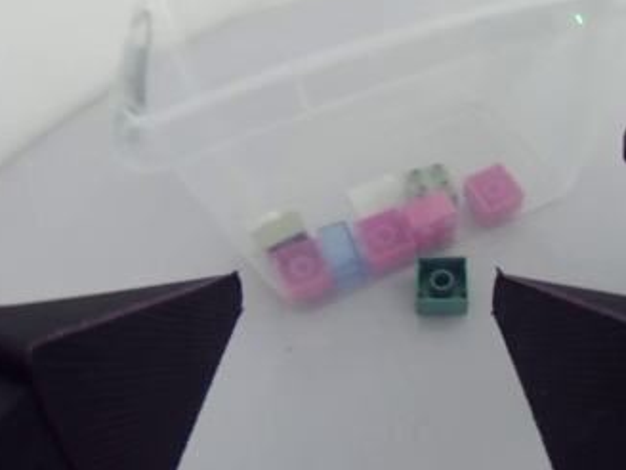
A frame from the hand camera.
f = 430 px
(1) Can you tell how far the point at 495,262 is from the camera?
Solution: From where the picture was taken, the point at 495,262 is about 27.0 centimetres away.
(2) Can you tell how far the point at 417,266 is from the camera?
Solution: From where the picture was taken, the point at 417,266 is about 25.8 centimetres away.
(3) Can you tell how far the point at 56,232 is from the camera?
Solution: From where the picture was taken, the point at 56,232 is about 38.9 centimetres away.
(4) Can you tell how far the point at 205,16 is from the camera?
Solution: From where the picture was taken, the point at 205,16 is about 27.5 centimetres away.
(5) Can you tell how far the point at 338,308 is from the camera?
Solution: From where the picture was taken, the point at 338,308 is about 27.9 centimetres away.
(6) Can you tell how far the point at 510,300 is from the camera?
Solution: From where the picture was taken, the point at 510,300 is about 8.8 centimetres away.
